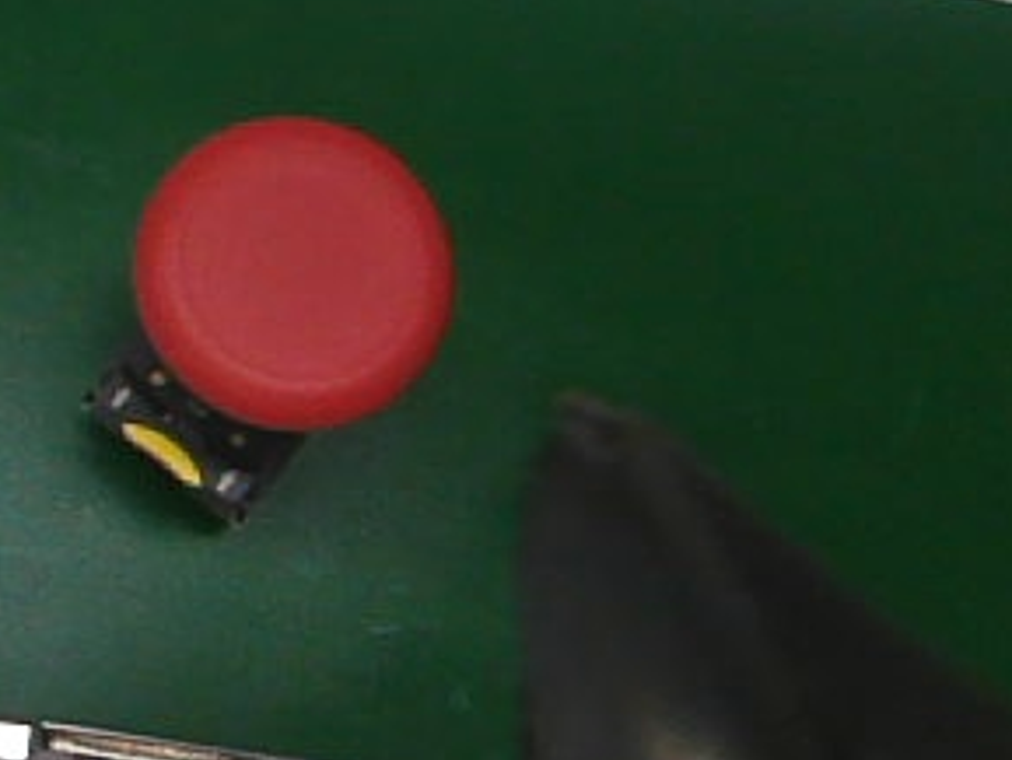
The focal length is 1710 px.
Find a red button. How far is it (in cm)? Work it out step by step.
Pixel: (292, 260)
Edges: (182, 160), (405, 383)
Size in the image = sqrt((405 - 182)^2 + (383 - 160)^2) = 315 px
Real size: about 4.1 cm
Depth = focal length * real size / size in the image = 1710 * 4.1 / 315 = 22.3 cm
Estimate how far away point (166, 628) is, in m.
0.259
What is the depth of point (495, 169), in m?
0.292
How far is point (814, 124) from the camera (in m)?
0.303
